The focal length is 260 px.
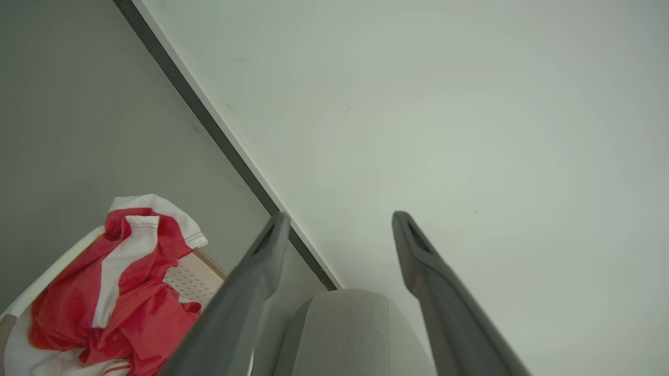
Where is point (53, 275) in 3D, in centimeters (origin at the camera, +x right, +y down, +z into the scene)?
(-26.8, 7.4, 22.9)

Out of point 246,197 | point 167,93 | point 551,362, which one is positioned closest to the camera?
point 167,93

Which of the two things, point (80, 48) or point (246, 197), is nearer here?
point (80, 48)

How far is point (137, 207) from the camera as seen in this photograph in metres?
0.318

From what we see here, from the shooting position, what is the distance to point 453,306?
0.064 meters

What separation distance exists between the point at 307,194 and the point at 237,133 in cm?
26.0

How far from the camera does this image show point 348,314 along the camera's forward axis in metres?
0.640

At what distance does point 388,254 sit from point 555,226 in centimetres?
49.3

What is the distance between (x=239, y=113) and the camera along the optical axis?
25.89 inches

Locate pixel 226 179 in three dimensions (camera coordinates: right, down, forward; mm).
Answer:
(-304, -53, 713)

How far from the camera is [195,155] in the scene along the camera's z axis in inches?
25.25

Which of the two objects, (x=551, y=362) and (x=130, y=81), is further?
(x=551, y=362)

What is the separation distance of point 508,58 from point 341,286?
88.0 cm

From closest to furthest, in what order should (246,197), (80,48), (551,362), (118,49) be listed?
1. (80,48)
2. (118,49)
3. (246,197)
4. (551,362)

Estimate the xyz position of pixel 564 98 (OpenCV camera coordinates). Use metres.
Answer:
(0.499, -0.216, 0.534)

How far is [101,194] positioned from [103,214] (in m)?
0.036

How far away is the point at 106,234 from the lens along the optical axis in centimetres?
29.0

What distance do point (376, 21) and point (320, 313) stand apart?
0.693 metres

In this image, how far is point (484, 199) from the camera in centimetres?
70.5

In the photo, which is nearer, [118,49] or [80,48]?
[80,48]

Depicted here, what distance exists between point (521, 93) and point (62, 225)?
880 millimetres

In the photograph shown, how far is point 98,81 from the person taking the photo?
0.473m

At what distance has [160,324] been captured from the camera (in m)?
0.330
